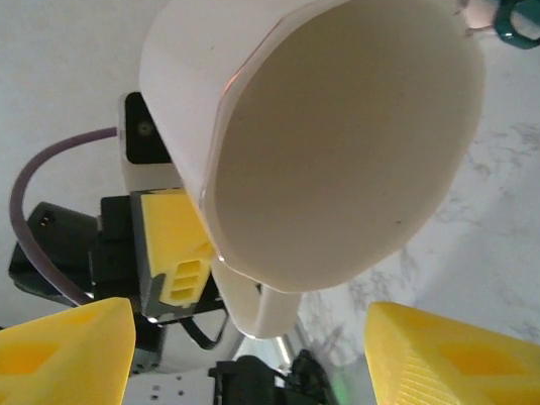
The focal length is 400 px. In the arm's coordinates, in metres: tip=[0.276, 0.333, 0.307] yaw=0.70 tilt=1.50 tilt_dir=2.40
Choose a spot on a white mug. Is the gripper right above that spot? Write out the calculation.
White mug: at (313, 97)
Going straight down, the gripper lands: right of the picture
Offset right in the picture: about 0.032 m, ignoring height (the point only appears left of the landing spot because of the viewpoint)
Offset up in the picture: about 0.074 m
Picture right, in the arm's axes = (cos(yaw), sin(yaw)) = (cos(0.70), sin(0.70)) = (0.765, 0.644)
Picture up, in the arm's axes = (-sin(yaw), cos(yaw)) = (-0.644, 0.765)
Move = offset right * picture right + offset up * picture up = 0.032 * (0.765, 0.644) + 0.074 * (-0.644, 0.765) = (-0.023, 0.077) m
Target = tip + move = (0.276, 0.333) + (-0.023, 0.077) = (0.253, 0.410) m
Length of the move = sqrt((-0.023)^2 + 0.077^2) = 0.080 m
Lined up (within 0.02 m)? 0.080 >= 0.02, so no
